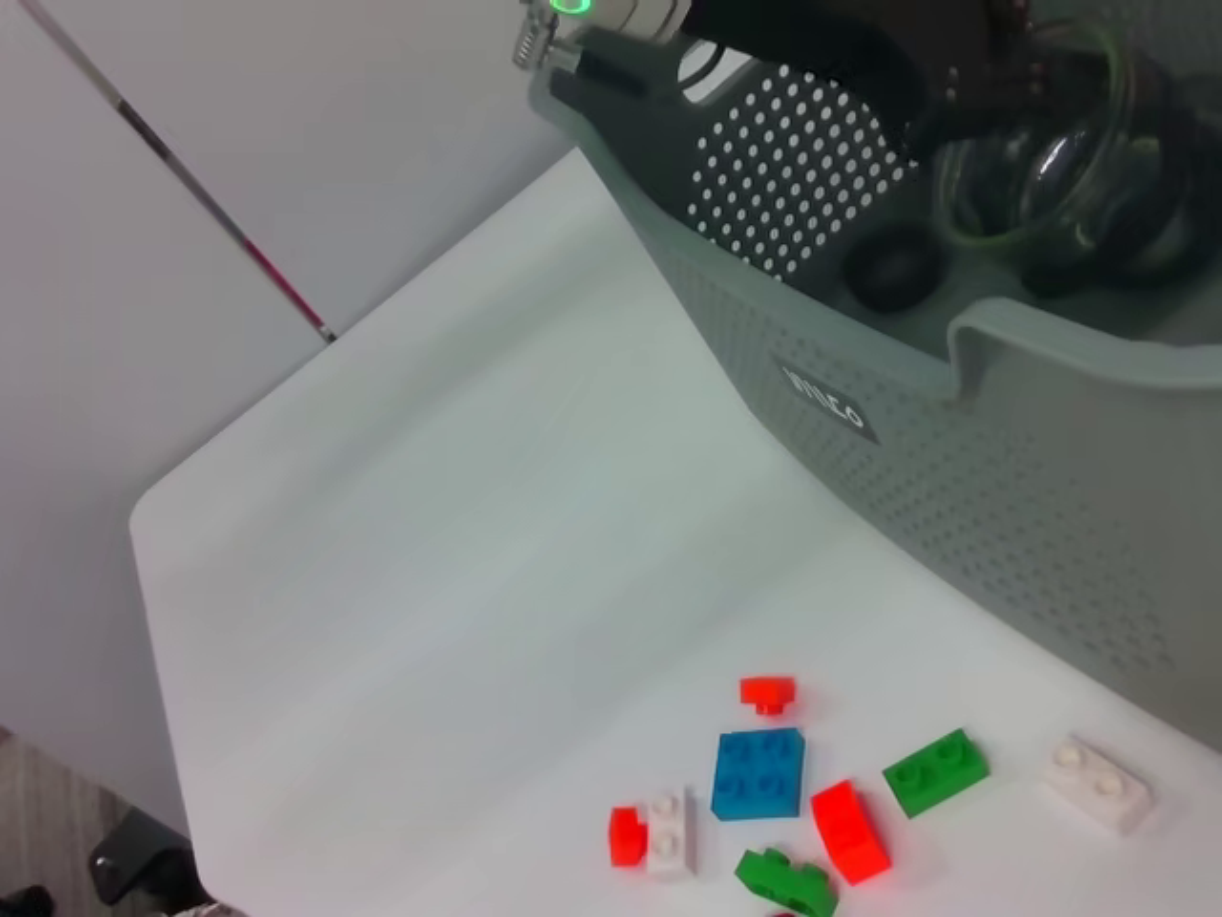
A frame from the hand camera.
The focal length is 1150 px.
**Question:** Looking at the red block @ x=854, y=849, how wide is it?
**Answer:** 0.016 meters

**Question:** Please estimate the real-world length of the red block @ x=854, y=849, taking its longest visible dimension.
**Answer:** 0.031 meters

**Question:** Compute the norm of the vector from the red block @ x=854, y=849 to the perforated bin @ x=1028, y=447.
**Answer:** 0.160 meters

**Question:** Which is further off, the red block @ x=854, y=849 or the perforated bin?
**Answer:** the red block

